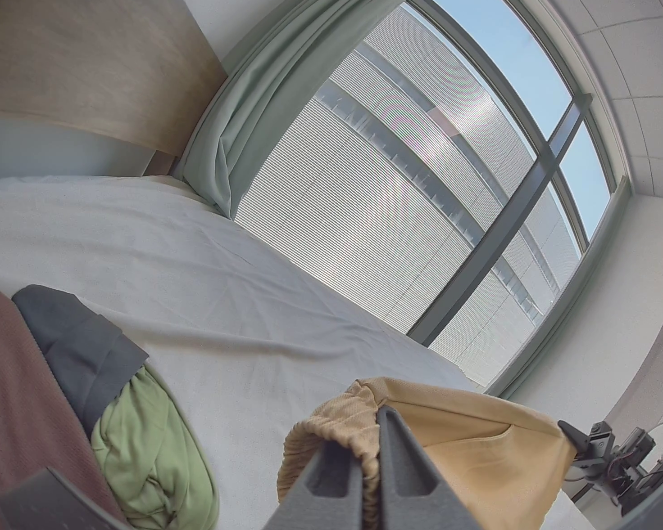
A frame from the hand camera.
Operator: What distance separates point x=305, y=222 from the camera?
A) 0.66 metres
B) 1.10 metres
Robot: B
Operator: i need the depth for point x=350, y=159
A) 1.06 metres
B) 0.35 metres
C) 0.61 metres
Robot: A
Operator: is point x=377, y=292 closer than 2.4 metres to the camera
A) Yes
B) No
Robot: A
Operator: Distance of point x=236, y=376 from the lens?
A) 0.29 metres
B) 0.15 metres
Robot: A
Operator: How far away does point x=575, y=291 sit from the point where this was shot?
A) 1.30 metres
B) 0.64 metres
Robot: A
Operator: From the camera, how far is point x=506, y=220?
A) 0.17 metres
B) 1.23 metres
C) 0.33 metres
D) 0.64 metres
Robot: B
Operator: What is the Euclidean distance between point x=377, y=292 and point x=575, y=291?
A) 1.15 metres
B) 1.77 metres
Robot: B
